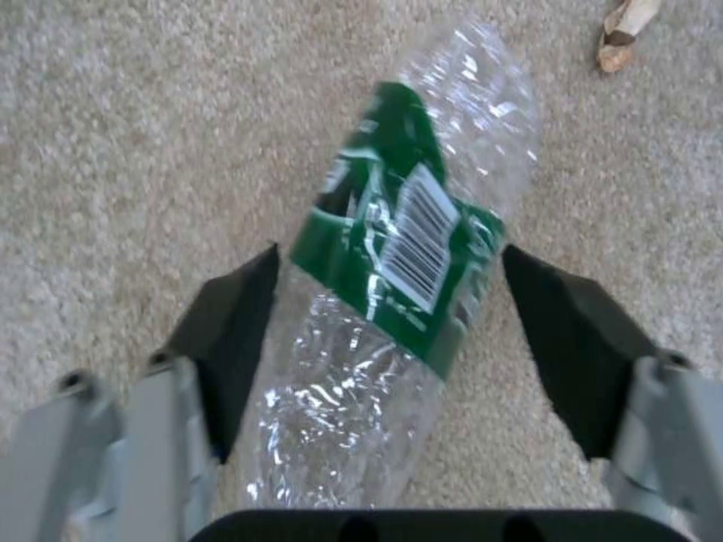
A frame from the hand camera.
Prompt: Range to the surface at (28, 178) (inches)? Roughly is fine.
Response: 5 inches

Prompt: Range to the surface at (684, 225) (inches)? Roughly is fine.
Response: 7 inches

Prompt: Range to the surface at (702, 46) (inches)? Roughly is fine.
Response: 7 inches

